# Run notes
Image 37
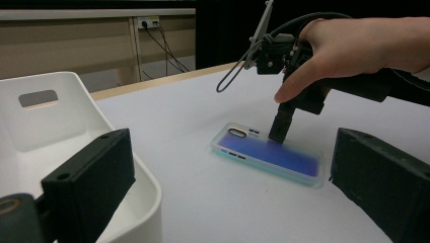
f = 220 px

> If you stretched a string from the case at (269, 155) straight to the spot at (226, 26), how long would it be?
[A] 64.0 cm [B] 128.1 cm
[B] 128.1 cm
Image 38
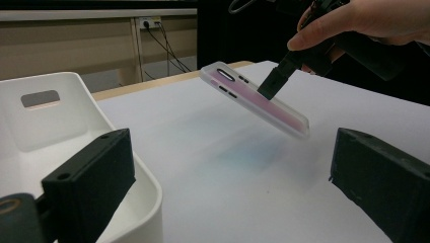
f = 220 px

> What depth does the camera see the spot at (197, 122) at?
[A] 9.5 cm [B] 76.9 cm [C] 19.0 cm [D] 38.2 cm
[D] 38.2 cm
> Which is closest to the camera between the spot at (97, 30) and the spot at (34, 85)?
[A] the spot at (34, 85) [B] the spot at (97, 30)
[A] the spot at (34, 85)
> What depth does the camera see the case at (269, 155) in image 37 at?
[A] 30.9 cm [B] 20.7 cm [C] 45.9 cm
[A] 30.9 cm
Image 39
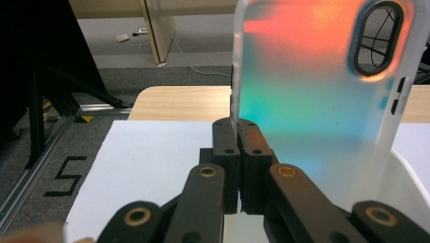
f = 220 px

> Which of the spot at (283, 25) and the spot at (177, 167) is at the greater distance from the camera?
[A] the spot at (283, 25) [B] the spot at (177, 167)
[B] the spot at (177, 167)
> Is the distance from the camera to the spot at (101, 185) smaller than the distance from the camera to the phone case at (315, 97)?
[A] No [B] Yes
[A] No
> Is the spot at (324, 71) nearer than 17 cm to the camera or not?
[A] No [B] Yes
[B] Yes
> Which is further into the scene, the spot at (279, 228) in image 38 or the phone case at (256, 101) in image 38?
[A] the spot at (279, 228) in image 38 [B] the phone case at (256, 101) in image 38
[B] the phone case at (256, 101) in image 38
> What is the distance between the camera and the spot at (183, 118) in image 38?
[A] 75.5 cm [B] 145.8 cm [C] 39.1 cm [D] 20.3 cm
[C] 39.1 cm
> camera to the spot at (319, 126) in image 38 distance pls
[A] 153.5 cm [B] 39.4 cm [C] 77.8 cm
[B] 39.4 cm
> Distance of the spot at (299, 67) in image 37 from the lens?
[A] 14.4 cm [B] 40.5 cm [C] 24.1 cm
[C] 24.1 cm
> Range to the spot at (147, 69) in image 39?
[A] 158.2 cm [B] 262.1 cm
[A] 158.2 cm
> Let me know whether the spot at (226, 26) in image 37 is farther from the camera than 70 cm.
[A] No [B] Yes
[B] Yes
